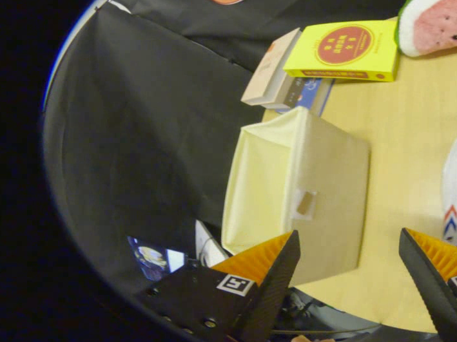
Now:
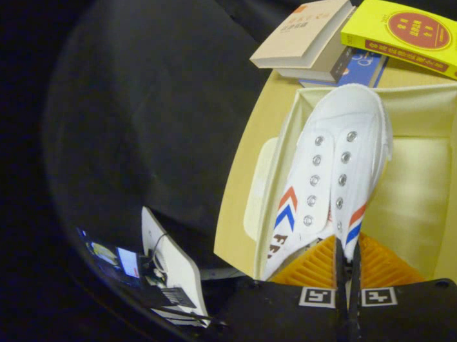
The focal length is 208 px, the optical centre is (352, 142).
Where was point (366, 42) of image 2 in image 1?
[303, 72]
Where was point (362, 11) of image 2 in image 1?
[300, 42]
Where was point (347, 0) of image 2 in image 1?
[296, 32]
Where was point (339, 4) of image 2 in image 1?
[290, 39]
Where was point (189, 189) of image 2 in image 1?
hidden
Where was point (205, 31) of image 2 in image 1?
[216, 77]
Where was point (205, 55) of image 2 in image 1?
[223, 95]
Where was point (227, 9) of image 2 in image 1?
[226, 55]
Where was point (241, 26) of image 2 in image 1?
[243, 68]
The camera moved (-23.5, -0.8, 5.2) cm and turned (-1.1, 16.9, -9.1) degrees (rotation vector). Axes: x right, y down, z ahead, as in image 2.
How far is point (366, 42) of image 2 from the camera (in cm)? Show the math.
Match in image 1: (303, 72)
Lens distortion: too large to triangulate
Estimated depth ≈ 34.4 cm
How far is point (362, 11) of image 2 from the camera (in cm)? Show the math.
Match in image 1: (300, 42)
Lens distortion: too large to triangulate
Estimated depth ≈ 35.1 cm
